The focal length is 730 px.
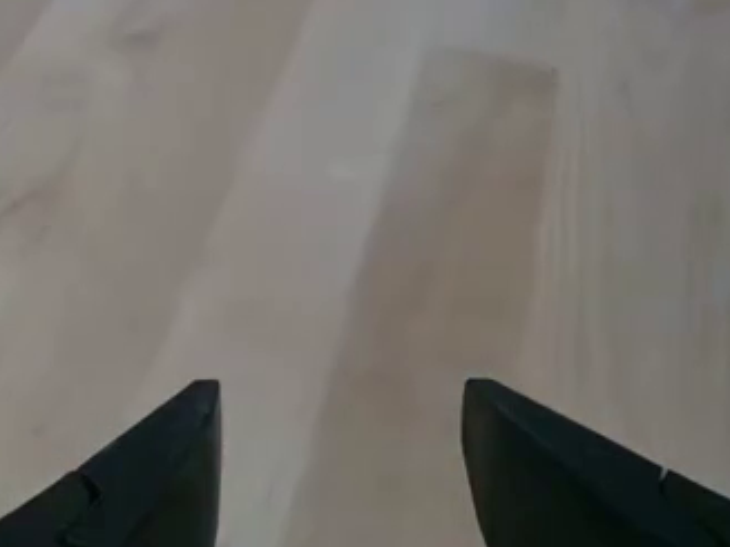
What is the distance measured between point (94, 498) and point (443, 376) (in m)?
0.144

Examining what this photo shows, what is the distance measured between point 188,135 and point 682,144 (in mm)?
166

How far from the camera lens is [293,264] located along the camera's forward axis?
215 mm

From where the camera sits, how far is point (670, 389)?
0.685 feet

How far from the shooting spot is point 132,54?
25.2 cm

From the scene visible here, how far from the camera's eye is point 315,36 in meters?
0.267

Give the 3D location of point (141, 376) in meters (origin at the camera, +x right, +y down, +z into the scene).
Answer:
(-0.061, 0.028, 0.190)

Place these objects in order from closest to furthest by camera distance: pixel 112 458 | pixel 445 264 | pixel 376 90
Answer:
pixel 112 458 < pixel 445 264 < pixel 376 90

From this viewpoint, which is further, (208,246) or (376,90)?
(376,90)

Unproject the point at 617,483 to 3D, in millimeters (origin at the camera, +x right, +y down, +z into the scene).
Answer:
(25, 21, 76)

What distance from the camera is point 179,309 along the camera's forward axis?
201 mm

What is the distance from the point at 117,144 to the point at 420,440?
0.134 metres

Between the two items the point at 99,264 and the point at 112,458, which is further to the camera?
the point at 99,264

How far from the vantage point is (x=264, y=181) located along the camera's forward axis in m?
0.229

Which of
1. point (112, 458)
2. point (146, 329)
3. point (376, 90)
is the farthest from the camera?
point (376, 90)

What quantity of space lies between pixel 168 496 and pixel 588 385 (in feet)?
0.517

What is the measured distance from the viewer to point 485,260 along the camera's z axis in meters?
0.224

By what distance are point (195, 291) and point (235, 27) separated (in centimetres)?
11.4

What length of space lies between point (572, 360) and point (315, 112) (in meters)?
0.115

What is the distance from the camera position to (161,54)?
25.4cm

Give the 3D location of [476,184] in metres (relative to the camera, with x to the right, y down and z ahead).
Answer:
(0.035, -0.029, 0.239)

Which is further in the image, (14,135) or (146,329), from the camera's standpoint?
(14,135)

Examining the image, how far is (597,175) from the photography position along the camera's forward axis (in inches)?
9.73
